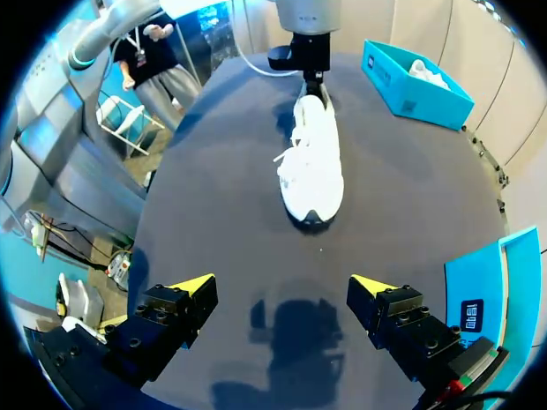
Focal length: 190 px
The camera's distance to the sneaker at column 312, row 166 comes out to 10.1 inches.
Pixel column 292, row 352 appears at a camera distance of 8.4 inches.
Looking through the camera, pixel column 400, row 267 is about 9.5 inches away.
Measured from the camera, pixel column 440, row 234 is 9.7 inches away.
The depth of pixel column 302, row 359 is 8.1 inches.
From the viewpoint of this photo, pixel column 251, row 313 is 9.8 inches away.
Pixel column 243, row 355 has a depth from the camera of 8.5 inches.
